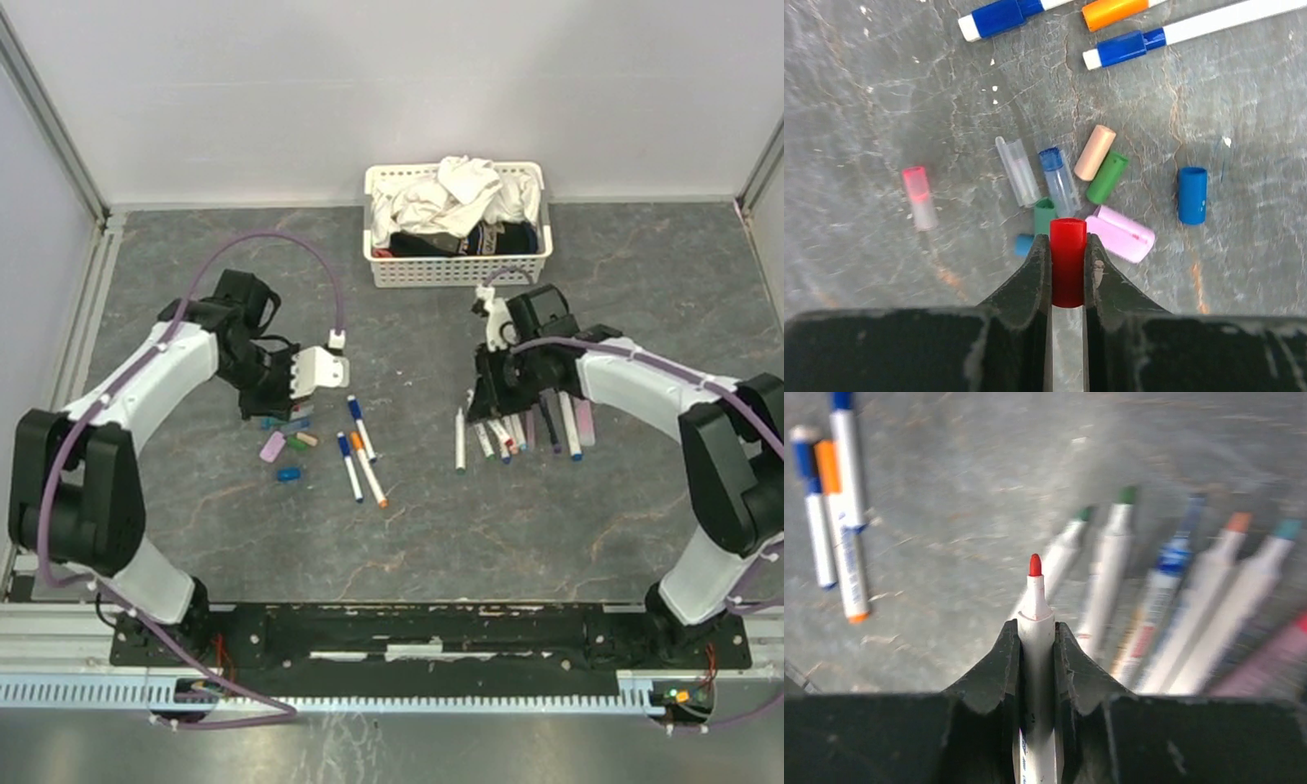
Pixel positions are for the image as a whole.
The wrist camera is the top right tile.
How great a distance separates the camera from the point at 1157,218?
212mm

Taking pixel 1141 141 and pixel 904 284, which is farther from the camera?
pixel 904 284

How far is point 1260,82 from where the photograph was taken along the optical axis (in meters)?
0.174

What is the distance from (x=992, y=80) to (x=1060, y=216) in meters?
0.087

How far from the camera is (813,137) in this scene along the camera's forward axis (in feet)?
0.735

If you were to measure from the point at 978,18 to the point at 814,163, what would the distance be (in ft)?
0.464

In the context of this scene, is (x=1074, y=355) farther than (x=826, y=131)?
Yes

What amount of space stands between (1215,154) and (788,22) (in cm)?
24.3

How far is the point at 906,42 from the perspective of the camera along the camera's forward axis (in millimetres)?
194

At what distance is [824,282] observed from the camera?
269 mm

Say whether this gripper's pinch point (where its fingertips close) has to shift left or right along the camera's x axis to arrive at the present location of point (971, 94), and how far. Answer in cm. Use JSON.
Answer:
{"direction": "left", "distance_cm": 5.1}

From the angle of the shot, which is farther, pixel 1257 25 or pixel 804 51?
pixel 804 51

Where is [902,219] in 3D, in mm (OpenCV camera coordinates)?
(-92, 16, 239)

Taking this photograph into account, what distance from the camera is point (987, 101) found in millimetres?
200

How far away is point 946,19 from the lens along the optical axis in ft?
0.613

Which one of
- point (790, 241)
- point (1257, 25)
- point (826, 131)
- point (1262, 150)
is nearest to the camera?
point (1257, 25)

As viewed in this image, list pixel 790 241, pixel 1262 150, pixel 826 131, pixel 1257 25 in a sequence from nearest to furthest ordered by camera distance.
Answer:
pixel 1257 25 < pixel 1262 150 < pixel 826 131 < pixel 790 241

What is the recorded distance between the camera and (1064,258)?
118 millimetres

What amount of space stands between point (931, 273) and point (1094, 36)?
7.33 inches

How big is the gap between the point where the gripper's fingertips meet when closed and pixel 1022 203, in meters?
0.071

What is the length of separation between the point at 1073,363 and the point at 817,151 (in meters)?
0.227

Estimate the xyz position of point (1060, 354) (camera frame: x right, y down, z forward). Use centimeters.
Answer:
(1.2, 12.0, 26.6)

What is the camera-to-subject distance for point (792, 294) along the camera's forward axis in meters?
0.279

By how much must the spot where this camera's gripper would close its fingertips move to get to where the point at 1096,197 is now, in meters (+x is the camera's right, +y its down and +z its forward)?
(0.019, -0.018, 0.054)

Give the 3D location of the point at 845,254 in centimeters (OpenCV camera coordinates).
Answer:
(-13.8, 4.1, 25.6)

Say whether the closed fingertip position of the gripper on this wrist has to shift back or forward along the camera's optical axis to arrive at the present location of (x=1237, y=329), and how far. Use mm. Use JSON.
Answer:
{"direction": "back", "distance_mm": 116}

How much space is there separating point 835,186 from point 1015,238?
120 millimetres
